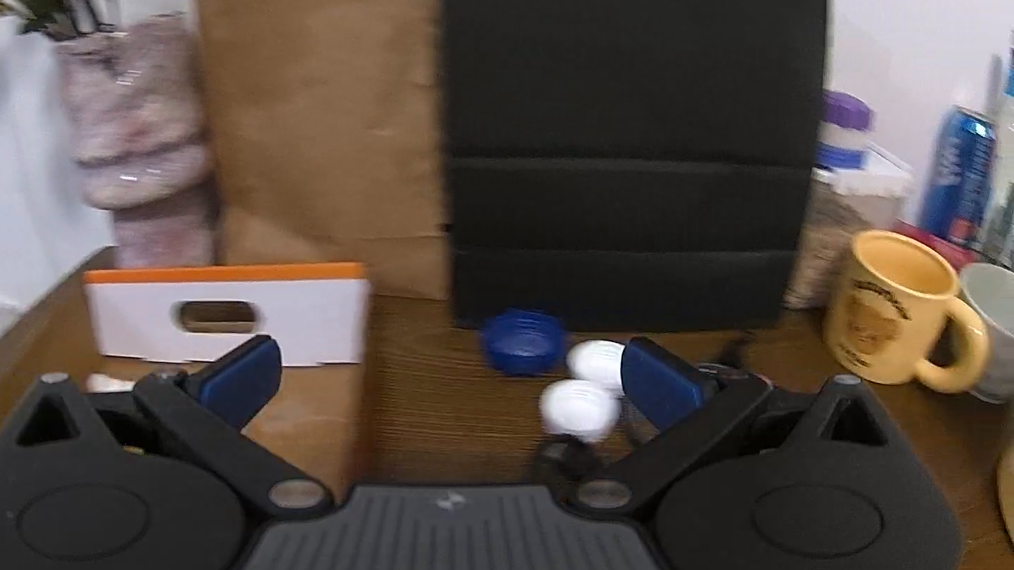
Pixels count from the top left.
- How should the blue cap at (523, 342) be displaced, using the camera's left/right, up/down and forward/back directions, so that it sits where the vase at (129, 85) is?
A: 30 centimetres right, 19 centimetres down and 1 centimetre forward
B: 30 centimetres left, 19 centimetres up and 1 centimetre forward
C: 30 centimetres left, 19 centimetres down and 1 centimetre forward
D: 30 centimetres right, 19 centimetres up and 1 centimetre forward
- B: 30 centimetres left, 19 centimetres up and 1 centimetre forward
- In the robot's view, is the blue cap at (523, 342) wider than 3.8 centimetres?
A: No
B: Yes
- B: Yes
- To get to the black bag at (636, 3), must the brown bag at (320, 50) move right or left in the picture?
A: right
B: left
- A: right
- When the blue cap at (523, 342) is moved to the black bag at (636, 3), is the motion up or down in the image?
A: up
B: down
- A: up
- Compared with the brown bag at (320, 50), is the blue cap at (523, 342) down or up in the picture?
A: up
B: down
- B: down
